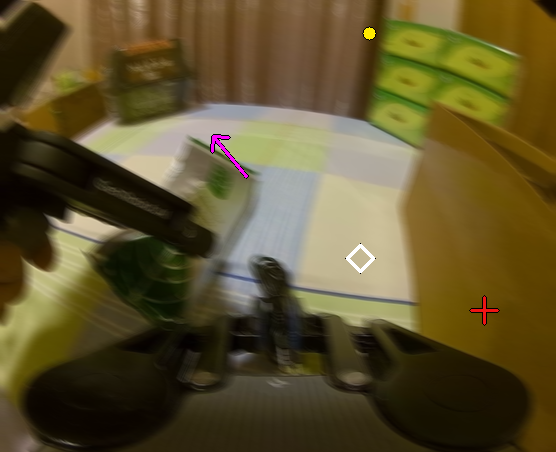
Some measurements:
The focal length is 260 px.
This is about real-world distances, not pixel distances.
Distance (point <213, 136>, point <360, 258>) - 31.0 cm
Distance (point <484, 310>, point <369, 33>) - 137.0 cm
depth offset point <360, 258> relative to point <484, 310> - 12.6 cm
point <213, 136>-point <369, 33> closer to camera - point <213, 136>
